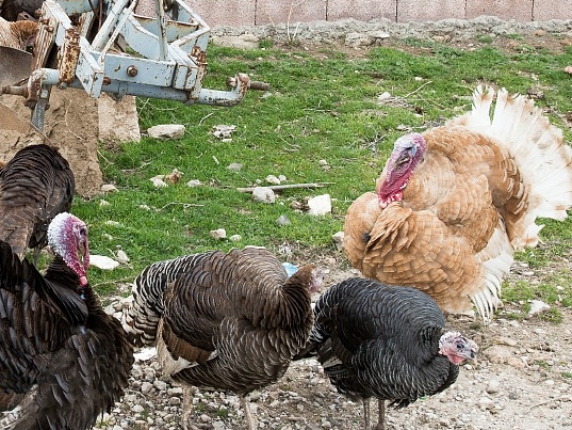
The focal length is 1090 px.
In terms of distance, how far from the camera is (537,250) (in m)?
7.40

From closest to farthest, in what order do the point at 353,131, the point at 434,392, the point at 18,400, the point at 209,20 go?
the point at 18,400 < the point at 434,392 < the point at 353,131 < the point at 209,20

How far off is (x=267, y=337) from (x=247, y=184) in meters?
3.04

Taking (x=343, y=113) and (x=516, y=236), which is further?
(x=343, y=113)

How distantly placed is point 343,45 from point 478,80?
144 cm

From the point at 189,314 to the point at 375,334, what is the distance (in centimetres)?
87

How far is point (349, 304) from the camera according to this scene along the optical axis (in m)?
5.21

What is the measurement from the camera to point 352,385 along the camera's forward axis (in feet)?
17.0

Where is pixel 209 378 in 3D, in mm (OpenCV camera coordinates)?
(-353, 751, 5008)

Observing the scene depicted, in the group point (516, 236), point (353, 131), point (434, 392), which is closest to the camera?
point (434, 392)

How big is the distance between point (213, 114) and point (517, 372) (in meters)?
4.01

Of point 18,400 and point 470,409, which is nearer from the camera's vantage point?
point 18,400

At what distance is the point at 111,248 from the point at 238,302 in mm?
1957

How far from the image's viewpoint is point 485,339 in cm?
626

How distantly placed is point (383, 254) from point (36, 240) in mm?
1970

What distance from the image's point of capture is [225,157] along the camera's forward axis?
27.1 feet

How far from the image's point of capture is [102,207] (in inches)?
287

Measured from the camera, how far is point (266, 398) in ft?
18.3

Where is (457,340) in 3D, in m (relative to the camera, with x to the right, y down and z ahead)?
(0.77, 0.57, 5.02)

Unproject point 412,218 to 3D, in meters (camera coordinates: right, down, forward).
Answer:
(0.65, 0.02, 5.70)

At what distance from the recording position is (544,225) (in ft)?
25.4

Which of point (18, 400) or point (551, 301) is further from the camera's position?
point (551, 301)

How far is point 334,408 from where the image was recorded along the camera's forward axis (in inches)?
219
